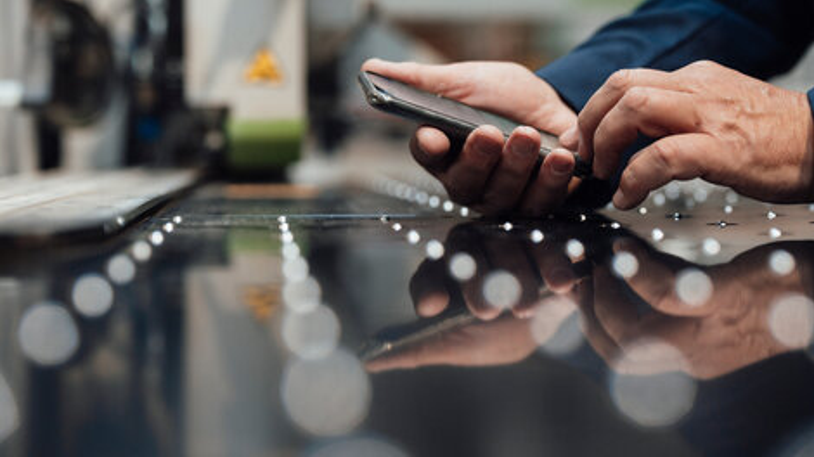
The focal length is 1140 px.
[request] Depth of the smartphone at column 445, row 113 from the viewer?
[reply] Roughly 25.6 inches.
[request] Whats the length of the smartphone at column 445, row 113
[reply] Roughly 5.5 inches.
